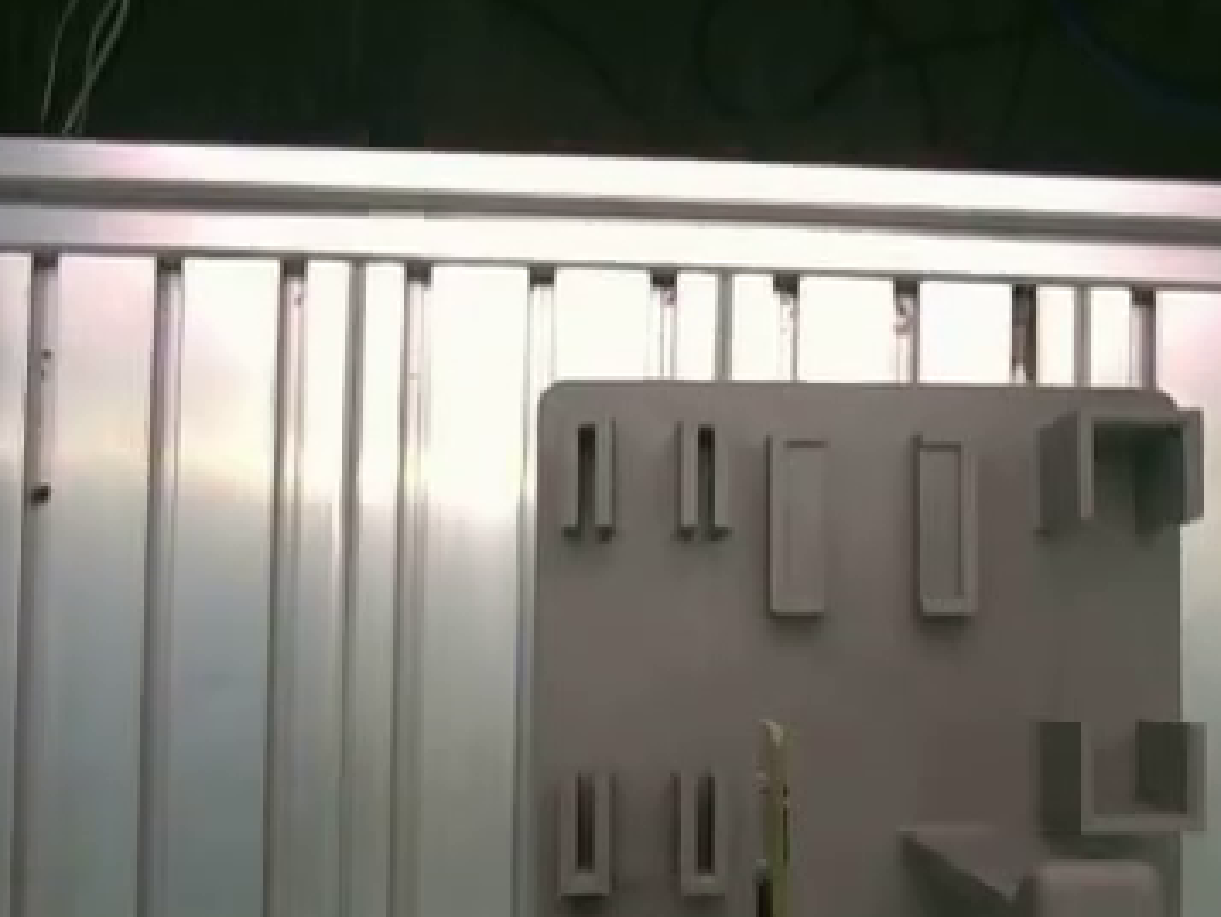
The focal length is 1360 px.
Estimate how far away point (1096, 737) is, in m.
0.435
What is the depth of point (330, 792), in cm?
43.1
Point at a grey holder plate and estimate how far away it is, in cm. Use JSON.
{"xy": [973, 679], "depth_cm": 43.5}
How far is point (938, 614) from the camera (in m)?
0.425
